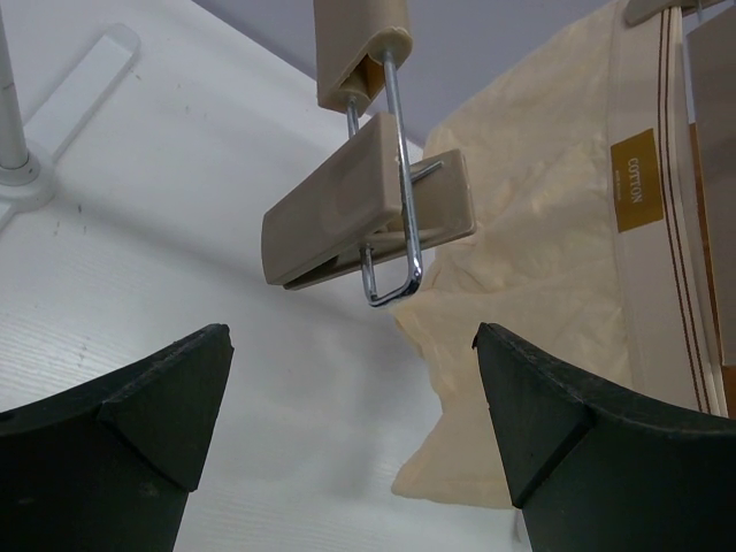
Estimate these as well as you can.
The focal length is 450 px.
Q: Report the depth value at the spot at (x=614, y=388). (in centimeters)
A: 8.8 centimeters
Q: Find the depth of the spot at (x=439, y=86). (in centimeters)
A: 54.6 centimeters
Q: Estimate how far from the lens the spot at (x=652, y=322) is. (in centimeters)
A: 20.9 centimeters
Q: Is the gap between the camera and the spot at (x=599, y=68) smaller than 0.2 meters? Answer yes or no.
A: no
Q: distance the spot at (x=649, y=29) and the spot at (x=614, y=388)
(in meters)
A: 0.264 meters
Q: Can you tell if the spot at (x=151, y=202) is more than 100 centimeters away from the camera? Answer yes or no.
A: no
